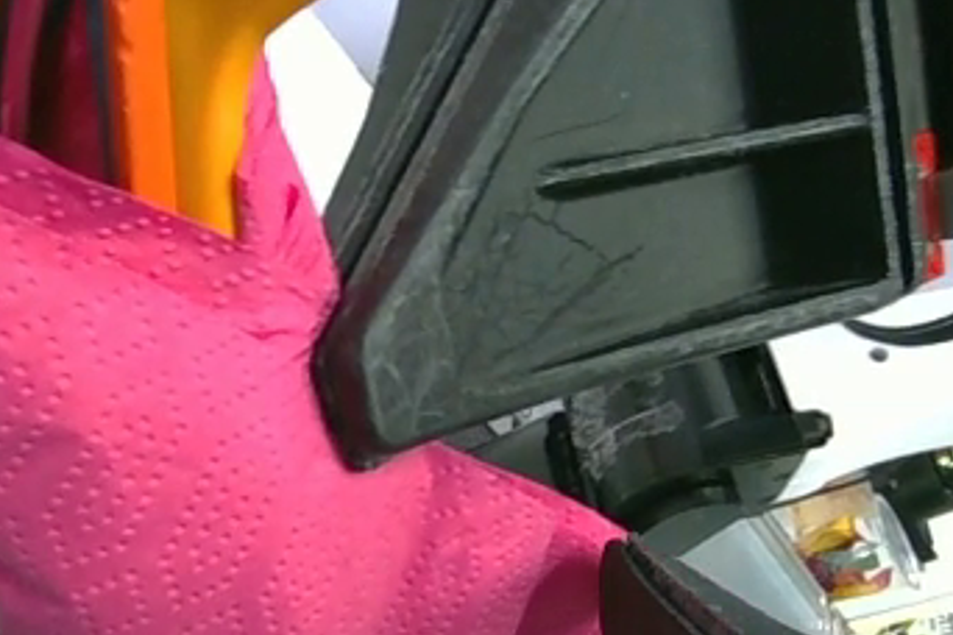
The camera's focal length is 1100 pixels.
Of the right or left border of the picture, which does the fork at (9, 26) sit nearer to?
Left.
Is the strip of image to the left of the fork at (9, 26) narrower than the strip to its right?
Yes.
